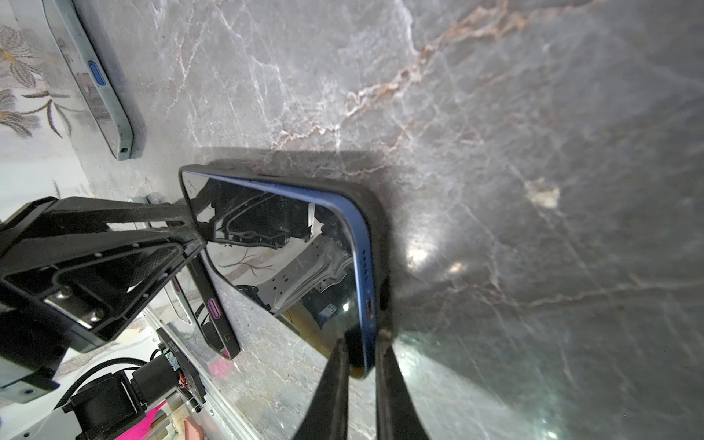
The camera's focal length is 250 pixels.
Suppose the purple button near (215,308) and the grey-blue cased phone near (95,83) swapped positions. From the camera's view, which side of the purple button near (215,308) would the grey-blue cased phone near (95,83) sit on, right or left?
Right.
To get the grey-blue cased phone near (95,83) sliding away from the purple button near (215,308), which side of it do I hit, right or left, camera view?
Right.
